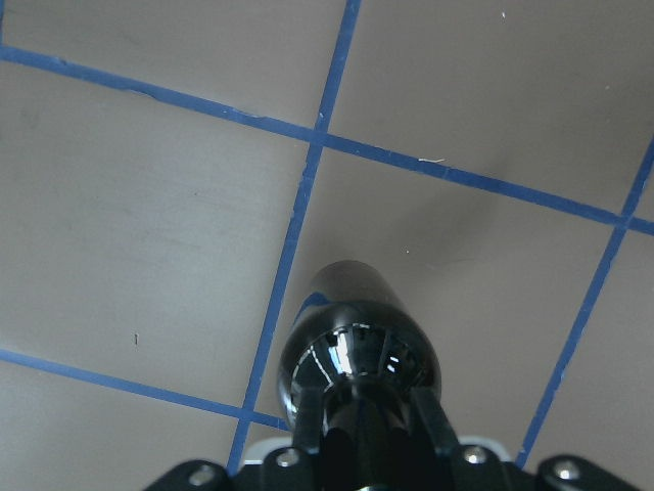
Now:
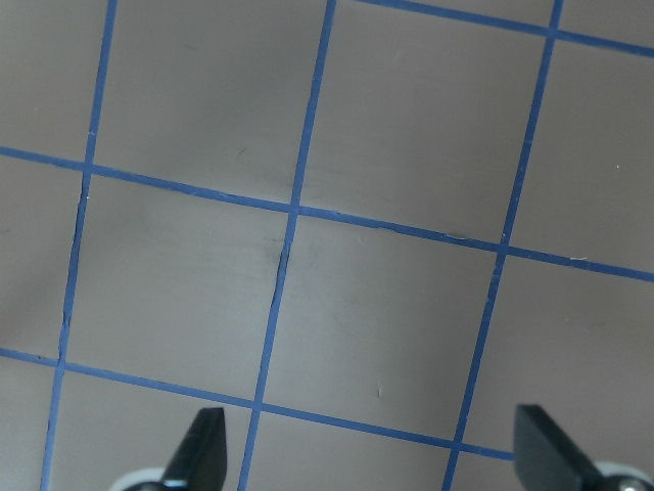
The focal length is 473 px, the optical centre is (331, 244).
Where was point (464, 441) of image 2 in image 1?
[257, 409]
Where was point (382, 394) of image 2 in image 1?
[141, 340]
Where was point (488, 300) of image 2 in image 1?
[295, 214]
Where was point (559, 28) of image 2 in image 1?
out of view
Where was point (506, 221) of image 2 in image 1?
[324, 93]
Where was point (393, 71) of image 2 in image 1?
out of view
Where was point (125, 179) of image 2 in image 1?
out of view
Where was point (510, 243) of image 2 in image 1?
[329, 130]
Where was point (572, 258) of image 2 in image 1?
[422, 159]
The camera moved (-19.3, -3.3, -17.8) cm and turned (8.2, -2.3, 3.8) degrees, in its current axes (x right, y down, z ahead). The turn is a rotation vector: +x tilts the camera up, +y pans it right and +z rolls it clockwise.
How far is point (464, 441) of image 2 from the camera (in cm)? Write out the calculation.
Match in image 1: (257, 409)
Lens distortion: small
With the camera's turn undone = (257, 409) rotated by (-8.2, 2.3, -3.8) degrees = (286, 493)
Shift in x = 286 − 464 = -178 px
Pixels from centre = 286 − 331 = -45 px
Depth = (focal length × move right − pixels from centre × move ahead) ÷ shift = (473 × (-19.3) − (-45) × (-17.8)) ÷ (-178) = (-9128.9 − 801) ÷ (-178) = -9929.9 ÷ (-178) = 55.8 cm
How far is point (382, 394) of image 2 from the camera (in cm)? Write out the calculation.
Match in image 1: (141, 340)
Lens distortion: small
With the camera's turn undone = (141, 340) rotated by (-8.2, 2.3, -3.8) degrees = (164, 423)
Shift in x = 164 − 382 = -218 px
Pixels from centre = 164 − 331 = -167 px
Depth = (focal length × move right − pixels from centre × move ahead) ÷ shift = (473 × (-19.3) − (-167) × (-17.8)) ÷ (-218) = (-9128.9 − 2972.6) ÷ (-218) = -12101.5 ÷ (-218) = 55.5 cm
